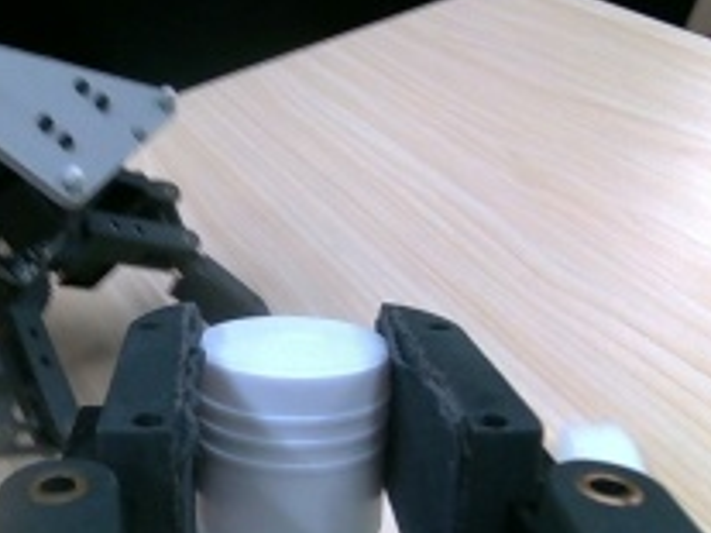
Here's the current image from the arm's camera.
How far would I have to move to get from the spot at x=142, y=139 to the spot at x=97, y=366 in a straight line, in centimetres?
12.3 cm
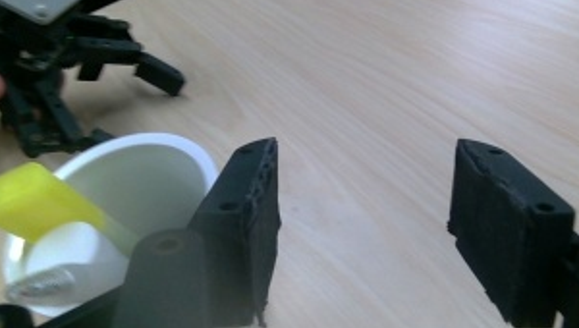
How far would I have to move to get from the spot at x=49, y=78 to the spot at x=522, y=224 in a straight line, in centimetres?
31.6 cm
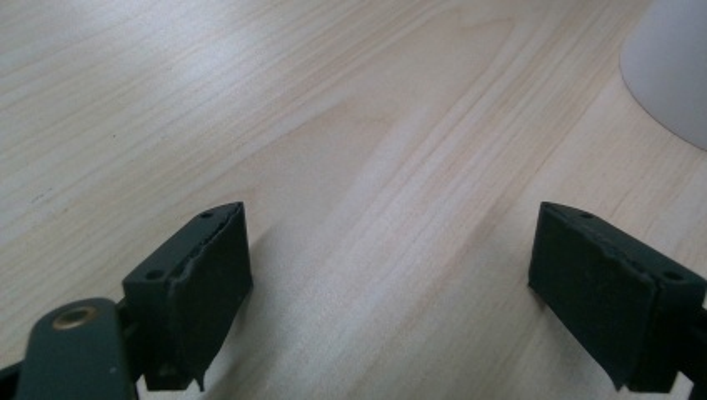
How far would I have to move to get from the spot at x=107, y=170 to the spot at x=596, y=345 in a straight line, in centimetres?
14.6 cm
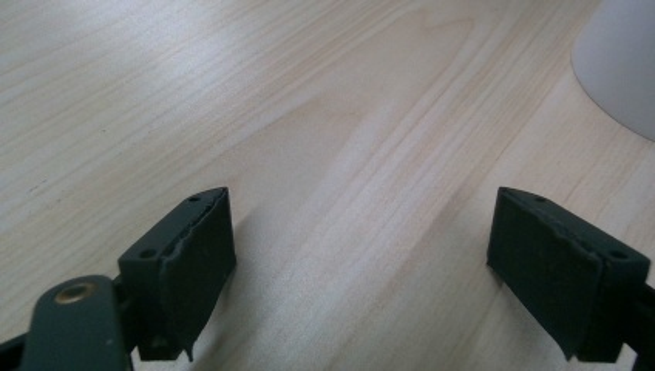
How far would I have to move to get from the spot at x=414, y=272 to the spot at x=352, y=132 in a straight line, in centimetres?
5.6 cm
